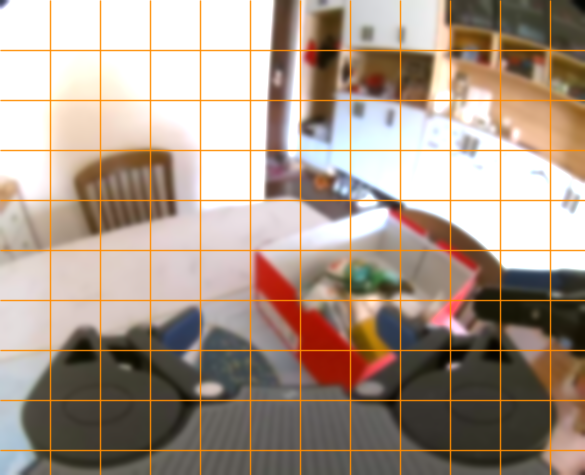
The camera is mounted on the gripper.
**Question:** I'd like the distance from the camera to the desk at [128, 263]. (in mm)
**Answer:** It's 452 millimetres away.

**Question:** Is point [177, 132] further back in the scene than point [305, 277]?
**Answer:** Yes.

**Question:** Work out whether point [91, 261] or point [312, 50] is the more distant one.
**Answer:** Point [312, 50], I'd say.

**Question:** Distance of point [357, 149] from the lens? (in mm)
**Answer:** About 2308 millimetres.

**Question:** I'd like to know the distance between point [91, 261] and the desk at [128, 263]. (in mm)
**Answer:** 91 millimetres

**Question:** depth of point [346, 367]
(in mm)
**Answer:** The depth is 245 millimetres.

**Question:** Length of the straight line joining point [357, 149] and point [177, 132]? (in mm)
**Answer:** approx 1695 millimetres

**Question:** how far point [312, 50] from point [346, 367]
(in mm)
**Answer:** It comes to 3143 millimetres.

